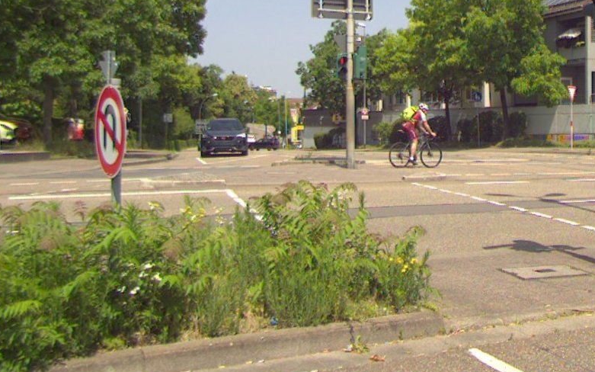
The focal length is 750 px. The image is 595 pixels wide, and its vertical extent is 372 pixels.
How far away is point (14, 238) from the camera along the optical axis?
204 inches

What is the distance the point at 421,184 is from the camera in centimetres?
1479

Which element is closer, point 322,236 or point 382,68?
point 322,236

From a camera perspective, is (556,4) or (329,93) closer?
(556,4)

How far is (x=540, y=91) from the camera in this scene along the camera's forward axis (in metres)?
38.3

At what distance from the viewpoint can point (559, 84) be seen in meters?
37.6

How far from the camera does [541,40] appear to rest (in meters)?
40.7

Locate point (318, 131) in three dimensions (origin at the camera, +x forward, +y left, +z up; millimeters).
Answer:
(77799, -2374, 5375)

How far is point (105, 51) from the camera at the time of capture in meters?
25.1

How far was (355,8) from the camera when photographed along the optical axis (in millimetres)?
19521

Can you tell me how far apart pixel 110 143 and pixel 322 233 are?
69.5 inches

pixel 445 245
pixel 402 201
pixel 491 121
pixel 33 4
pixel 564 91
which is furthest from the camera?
pixel 491 121

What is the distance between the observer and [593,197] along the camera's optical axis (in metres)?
12.8

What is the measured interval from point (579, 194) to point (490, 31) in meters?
28.2

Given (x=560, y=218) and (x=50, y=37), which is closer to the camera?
(x=560, y=218)

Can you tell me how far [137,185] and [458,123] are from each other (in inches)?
1514

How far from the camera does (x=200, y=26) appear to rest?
6424cm

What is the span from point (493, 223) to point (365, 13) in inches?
439

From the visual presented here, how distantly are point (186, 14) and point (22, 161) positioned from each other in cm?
4051

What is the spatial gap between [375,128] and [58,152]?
149 ft

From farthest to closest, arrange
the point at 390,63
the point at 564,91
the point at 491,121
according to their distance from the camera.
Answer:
the point at 390,63
the point at 491,121
the point at 564,91

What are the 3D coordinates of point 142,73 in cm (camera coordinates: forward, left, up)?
(3551, 692, 500)

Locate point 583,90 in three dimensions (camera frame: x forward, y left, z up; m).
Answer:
(40.57, -16.21, 5.15)
